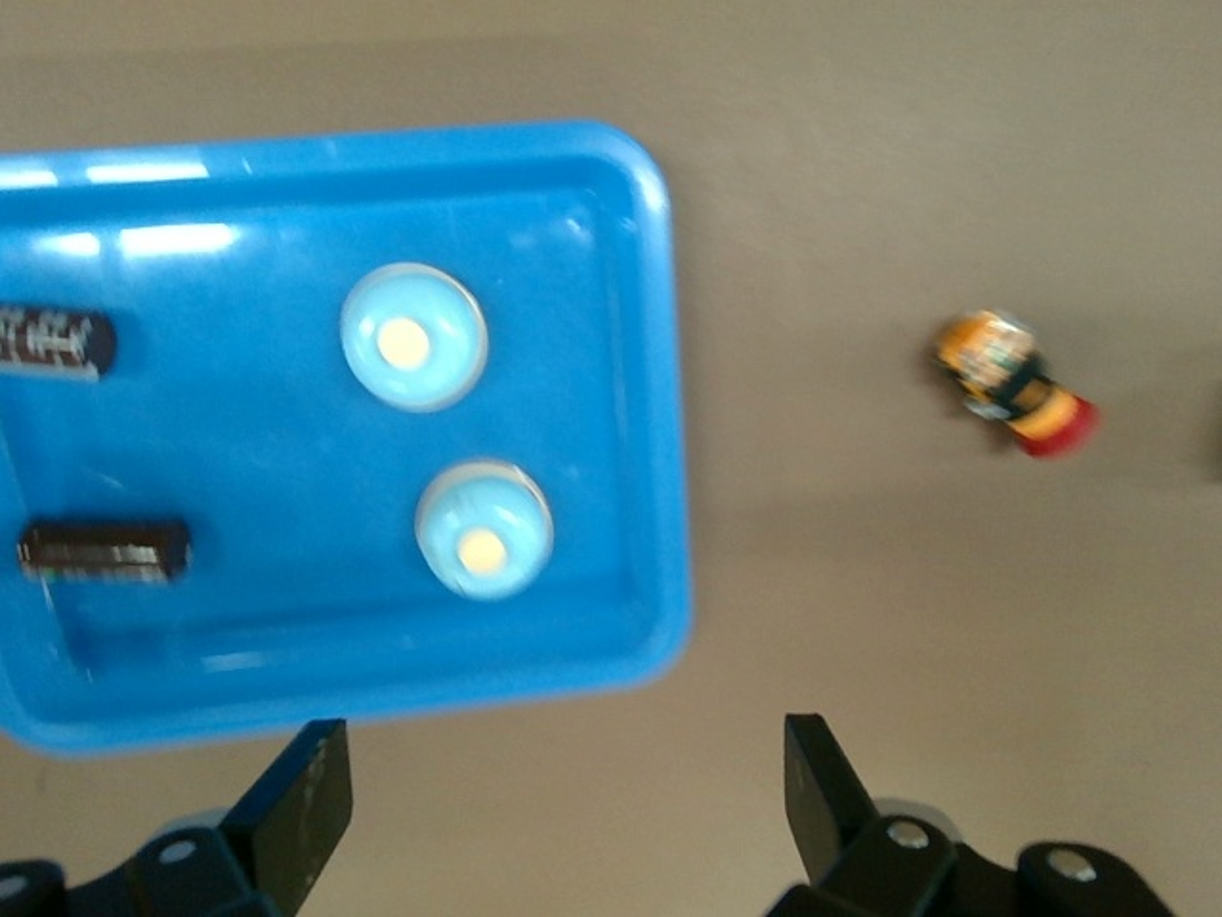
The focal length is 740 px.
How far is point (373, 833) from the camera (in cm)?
41.2
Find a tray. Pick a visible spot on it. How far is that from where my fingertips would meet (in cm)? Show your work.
Where the fingertips would meet: at (566, 730), depth ≈ 16.4 cm
Tray: at (231, 421), depth ≈ 34.8 cm
Ahead = object depth - fingertip depth = 34.8 - 16.4 = 18.4 cm
Right of the fingertips ≈ -17.1 cm
Down from the fingertips ≈ -7.9 cm
Distance = √(ahead² + right² + down²) = √(18.4² + (-17.1)² + (-7.9)²) = 26.3 cm
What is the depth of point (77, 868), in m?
0.398
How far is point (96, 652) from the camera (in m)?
0.364
